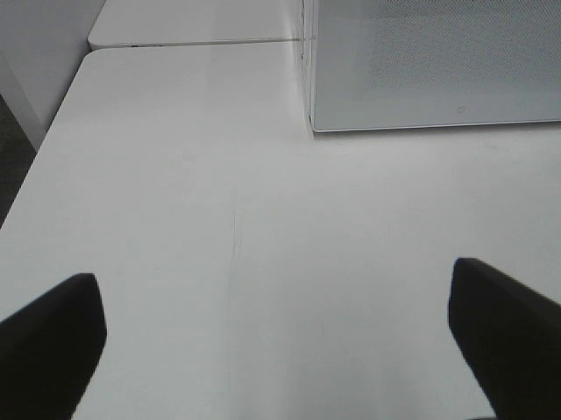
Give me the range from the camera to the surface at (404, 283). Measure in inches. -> Roughly 16.0 in.
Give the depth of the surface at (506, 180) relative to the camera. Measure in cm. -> I'd say 48.5 cm.
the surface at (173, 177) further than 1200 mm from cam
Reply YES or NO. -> NO
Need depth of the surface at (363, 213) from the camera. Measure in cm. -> The surface at (363, 213) sits about 46.3 cm away.
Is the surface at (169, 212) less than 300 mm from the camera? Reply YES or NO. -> NO
